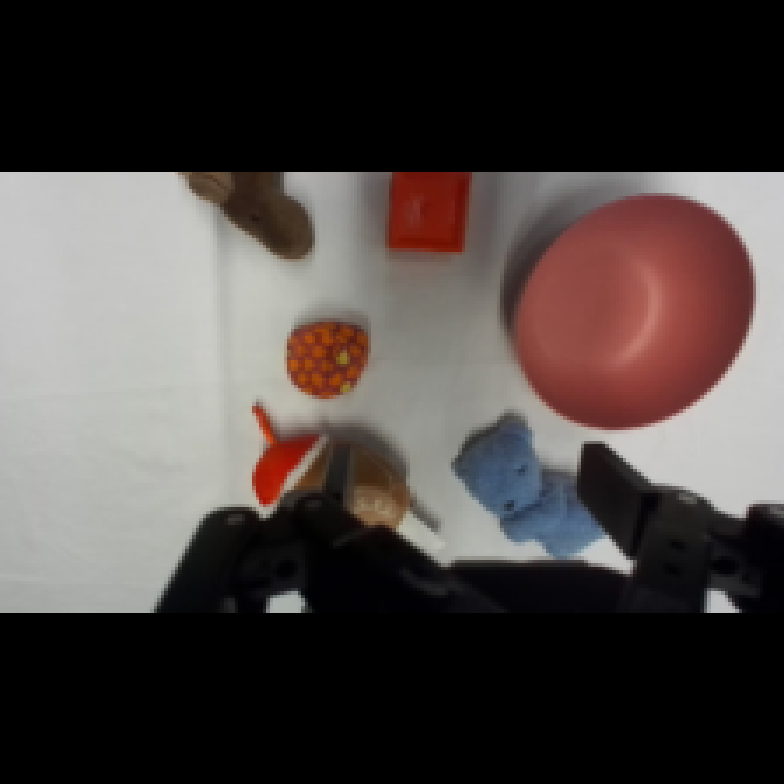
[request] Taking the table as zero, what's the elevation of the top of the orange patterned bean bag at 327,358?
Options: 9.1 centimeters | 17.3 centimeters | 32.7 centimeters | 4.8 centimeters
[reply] 4.8 centimeters
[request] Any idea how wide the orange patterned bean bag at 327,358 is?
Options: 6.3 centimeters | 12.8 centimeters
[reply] 6.3 centimeters
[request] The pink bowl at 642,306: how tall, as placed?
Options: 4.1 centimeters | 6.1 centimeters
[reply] 6.1 centimeters
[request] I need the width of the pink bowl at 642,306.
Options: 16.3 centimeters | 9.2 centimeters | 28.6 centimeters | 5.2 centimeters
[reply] 16.3 centimeters
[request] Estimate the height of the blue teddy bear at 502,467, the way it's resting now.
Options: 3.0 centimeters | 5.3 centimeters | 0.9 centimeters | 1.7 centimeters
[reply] 5.3 centimeters
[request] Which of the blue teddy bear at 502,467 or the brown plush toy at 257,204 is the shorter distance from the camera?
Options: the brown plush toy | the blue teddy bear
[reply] the brown plush toy
